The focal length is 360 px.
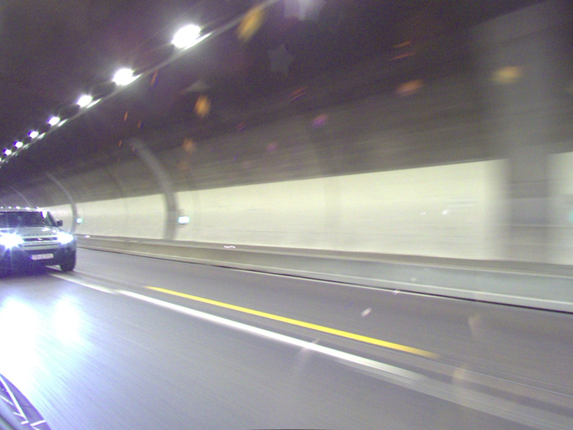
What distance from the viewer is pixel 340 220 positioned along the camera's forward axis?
14.5m

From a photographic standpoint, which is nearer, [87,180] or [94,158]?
[94,158]

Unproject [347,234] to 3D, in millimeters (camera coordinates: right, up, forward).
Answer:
(2411, -765, 14148)

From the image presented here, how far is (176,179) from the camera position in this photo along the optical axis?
22.3 m

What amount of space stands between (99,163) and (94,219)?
803 cm

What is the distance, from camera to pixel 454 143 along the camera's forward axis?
1115 centimetres

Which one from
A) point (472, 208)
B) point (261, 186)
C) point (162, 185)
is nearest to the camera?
point (472, 208)

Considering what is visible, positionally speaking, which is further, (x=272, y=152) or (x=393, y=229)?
(x=272, y=152)

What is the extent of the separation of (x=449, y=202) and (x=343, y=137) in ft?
14.5

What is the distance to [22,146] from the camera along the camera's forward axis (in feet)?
98.2

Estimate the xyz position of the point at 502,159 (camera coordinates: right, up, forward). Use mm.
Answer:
(6417, 1601, 10480)

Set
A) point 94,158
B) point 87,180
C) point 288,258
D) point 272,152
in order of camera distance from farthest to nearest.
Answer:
point 87,180, point 94,158, point 272,152, point 288,258

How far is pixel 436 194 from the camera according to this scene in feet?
39.2

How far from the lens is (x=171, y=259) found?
12.5 metres

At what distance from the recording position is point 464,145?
10982 mm

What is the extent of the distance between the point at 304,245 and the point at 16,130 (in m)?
24.5

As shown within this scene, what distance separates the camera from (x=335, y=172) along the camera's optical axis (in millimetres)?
14469

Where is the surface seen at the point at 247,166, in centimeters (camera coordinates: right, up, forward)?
(-191, 232, 1763)

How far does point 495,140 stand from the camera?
10.5m

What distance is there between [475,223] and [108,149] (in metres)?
23.0

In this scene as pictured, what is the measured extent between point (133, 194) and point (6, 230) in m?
16.5

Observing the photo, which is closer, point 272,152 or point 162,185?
point 272,152

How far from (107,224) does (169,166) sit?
12.7 meters
